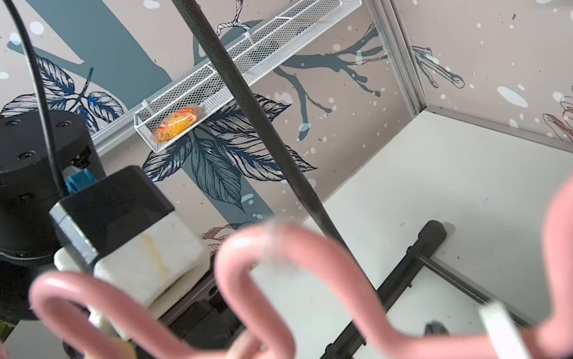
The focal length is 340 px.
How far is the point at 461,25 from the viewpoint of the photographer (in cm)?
60.9

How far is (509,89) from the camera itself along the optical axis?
0.603 meters

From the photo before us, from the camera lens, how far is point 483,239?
20.09 inches

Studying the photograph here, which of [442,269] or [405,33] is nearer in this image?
[442,269]

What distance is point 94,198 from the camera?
5.30 inches

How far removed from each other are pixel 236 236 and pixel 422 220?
1.919ft

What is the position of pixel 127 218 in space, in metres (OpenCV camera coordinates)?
(-0.055, 0.012, 0.134)

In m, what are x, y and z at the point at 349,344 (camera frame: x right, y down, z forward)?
(0.095, 0.221, 0.516)

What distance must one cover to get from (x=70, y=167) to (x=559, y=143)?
0.701m

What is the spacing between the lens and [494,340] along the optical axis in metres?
0.072

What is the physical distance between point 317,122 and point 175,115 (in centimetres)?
32.6

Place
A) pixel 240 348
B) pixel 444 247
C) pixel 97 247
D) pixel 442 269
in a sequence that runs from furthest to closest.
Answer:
pixel 444 247
pixel 442 269
pixel 97 247
pixel 240 348

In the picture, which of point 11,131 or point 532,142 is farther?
point 532,142

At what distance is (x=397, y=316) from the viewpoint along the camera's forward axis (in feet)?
1.682

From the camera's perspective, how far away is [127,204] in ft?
0.447

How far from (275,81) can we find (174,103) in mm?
231

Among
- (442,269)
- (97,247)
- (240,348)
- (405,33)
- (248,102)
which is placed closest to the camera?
(240,348)

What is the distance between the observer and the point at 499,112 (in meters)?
0.658

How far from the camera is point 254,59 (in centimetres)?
64.6

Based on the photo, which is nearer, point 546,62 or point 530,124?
point 546,62

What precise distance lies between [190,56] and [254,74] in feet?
0.425

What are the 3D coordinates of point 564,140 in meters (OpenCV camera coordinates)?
(0.512, -0.065, 0.558)

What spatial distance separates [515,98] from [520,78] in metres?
0.045
